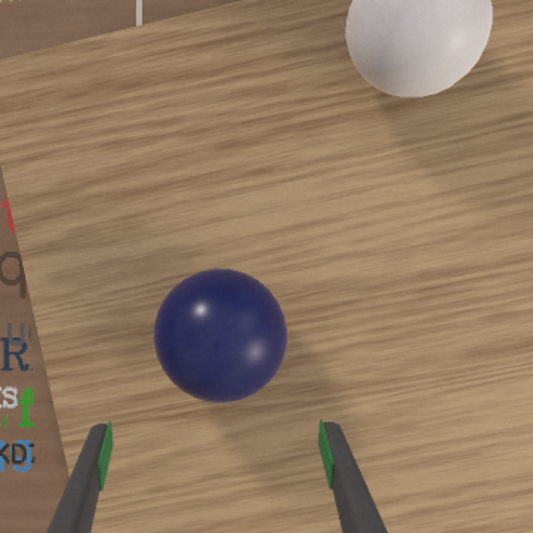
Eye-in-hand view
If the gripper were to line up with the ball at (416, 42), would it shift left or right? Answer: right
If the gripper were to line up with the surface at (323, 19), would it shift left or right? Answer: right
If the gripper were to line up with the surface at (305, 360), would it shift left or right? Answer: right
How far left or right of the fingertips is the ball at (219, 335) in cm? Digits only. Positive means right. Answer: 0.2
